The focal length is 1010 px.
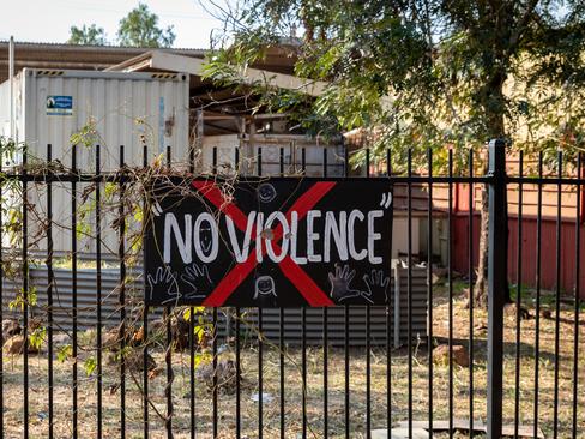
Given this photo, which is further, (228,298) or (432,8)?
(432,8)

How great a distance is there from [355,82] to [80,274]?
12.0 ft

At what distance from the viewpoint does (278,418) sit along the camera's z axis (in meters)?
7.66

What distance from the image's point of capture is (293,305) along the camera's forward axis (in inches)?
216

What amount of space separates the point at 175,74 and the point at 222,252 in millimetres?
7834

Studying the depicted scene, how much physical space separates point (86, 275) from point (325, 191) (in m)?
5.64

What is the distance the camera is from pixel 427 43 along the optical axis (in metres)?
11.6

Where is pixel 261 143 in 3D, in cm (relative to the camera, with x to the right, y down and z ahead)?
(-53, -132, 1752)

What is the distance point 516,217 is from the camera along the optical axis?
716 inches

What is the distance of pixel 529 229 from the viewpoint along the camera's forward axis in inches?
704

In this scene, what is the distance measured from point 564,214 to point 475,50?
684 cm

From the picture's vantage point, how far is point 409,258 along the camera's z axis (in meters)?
5.61

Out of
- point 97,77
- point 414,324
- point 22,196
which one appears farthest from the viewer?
point 97,77

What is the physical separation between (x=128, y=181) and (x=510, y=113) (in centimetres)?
720

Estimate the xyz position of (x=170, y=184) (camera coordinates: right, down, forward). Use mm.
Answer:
(-639, -186, 5301)

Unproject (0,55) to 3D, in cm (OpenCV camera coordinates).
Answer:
(-574, -322, 1976)

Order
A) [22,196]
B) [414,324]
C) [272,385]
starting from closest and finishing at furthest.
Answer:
1. [22,196]
2. [272,385]
3. [414,324]

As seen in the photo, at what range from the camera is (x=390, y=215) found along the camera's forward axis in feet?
18.2

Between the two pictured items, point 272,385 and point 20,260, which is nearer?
point 20,260

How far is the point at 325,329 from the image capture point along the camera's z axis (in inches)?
212

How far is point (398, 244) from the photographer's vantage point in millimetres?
20786

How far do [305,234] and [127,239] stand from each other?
0.98 m
